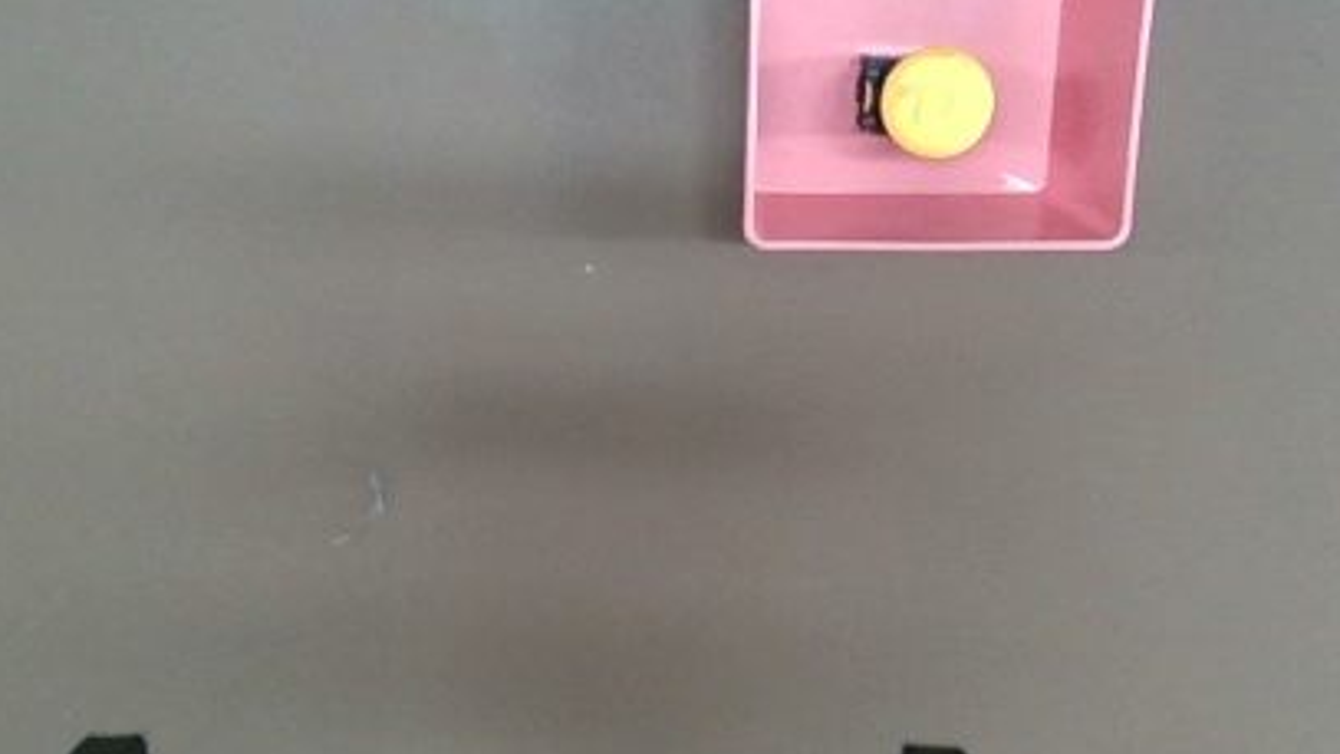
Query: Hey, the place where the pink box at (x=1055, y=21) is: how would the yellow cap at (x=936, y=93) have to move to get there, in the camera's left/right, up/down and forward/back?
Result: right: 6.7 cm, up: 4.3 cm and forward: 7.3 cm
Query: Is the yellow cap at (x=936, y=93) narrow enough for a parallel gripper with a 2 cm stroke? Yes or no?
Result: no
